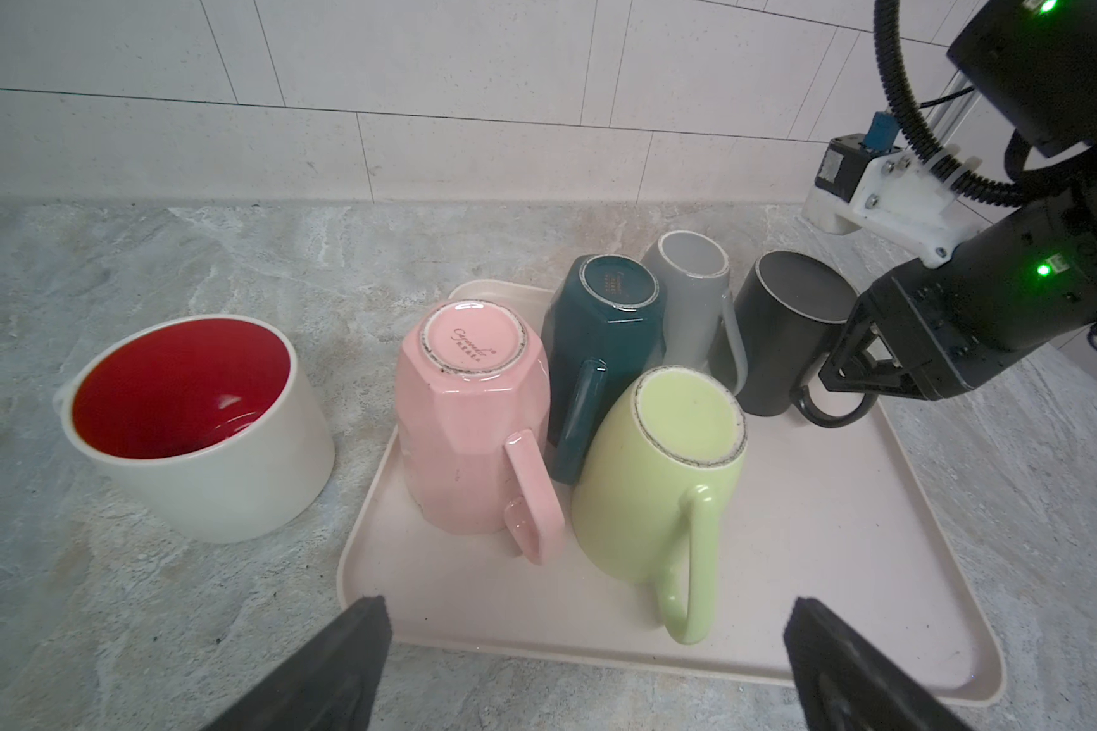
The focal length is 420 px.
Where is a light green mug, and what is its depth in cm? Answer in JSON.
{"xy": [668, 447], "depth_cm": 18.7}
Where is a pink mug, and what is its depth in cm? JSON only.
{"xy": [470, 362], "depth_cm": 18.9}
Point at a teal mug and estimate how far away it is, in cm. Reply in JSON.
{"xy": [601, 337], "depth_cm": 23.0}
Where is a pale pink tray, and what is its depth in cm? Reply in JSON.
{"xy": [829, 526], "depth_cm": 29.7}
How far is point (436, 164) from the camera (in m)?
0.48
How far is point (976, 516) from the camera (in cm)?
33.0
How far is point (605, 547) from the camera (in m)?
0.24
